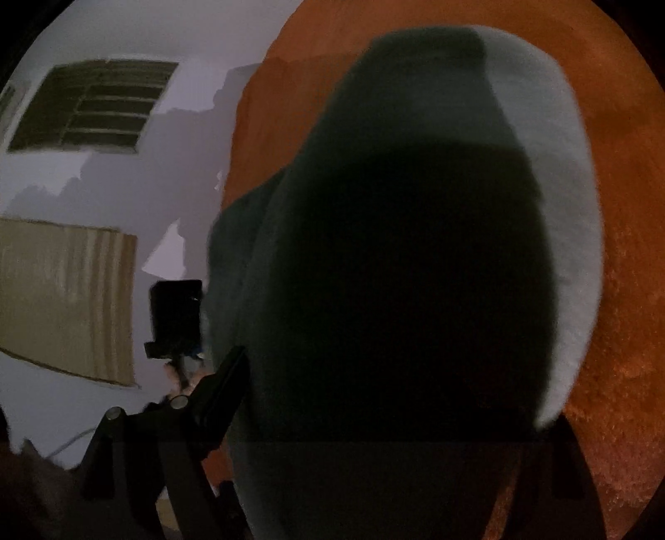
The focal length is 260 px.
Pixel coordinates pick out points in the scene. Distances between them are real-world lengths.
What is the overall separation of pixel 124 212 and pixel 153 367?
0.659 m

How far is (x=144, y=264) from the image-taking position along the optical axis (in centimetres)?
82.4

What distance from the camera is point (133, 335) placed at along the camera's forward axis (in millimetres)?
803

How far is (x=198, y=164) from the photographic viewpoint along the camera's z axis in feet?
2.975

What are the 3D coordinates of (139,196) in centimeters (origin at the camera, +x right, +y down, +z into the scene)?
(-78.2, -33.5, 79.0)

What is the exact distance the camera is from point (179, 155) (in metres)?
0.856

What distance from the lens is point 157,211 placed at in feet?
2.765

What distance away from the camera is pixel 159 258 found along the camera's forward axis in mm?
865

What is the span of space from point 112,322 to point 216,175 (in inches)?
30.13

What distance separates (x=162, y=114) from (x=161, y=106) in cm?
3.9

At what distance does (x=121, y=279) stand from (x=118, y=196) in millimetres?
341

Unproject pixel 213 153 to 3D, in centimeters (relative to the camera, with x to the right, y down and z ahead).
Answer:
(-50.8, -54.3, 93.2)

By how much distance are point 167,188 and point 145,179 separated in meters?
0.117

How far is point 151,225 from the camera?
0.836 meters

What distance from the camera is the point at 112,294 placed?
0.743 meters

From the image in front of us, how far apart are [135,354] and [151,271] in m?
0.359

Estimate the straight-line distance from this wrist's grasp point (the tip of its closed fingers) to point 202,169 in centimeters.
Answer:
108.4

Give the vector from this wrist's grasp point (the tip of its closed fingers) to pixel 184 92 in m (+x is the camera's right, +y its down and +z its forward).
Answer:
(-0.659, -0.874, 0.649)

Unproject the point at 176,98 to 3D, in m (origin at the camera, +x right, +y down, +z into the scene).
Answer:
(-0.688, -0.798, 0.767)

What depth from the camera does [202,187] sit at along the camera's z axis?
931mm
